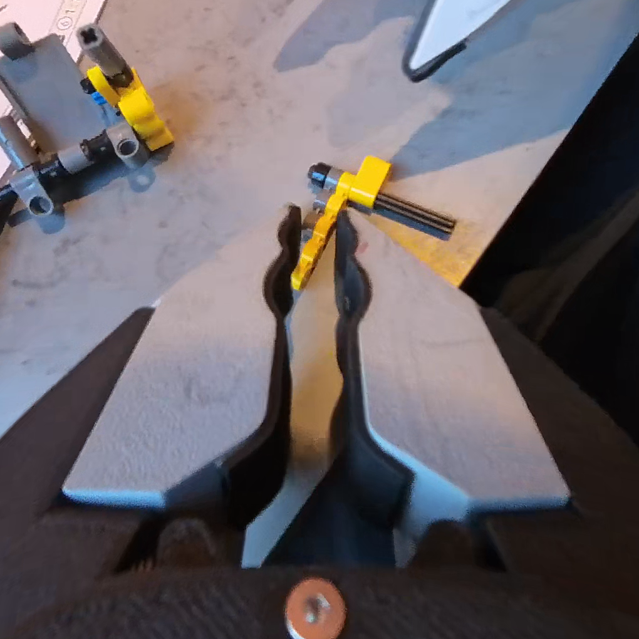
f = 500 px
Can you tell if the thin yellow beam @ <314, 247> is more than 30 cm away from the camera? Yes or no?
Answer:
no
How far does the small grey-and-yellow assembly @ <77, 114> lie from the point of view of this shot? (in cm) Just the number.
Answer:
16.1
Which sits further from the lens, point <550, 14> or point <537, 228>?
Answer:
point <537, 228>
Is the black axle @ <413, 215> less than 20 cm from the camera? Yes or no?
Answer:
yes
Distance from the small grey-and-yellow assembly @ <77, 114> to the thin yellow beam @ <314, 247>? (in cm) Just the number.
Answer:
9.3
What distance separates point <9, 274> from the black axle @ <413, 215>? (in cm) Just the number.
Answer:
12.7
What distance is point <123, 495> from the camera at? (in cm) Just the number.
Answer:
6.7
Are the camera and point <624, 313> separated by more than 32 cm? Yes or no?
Answer:
no
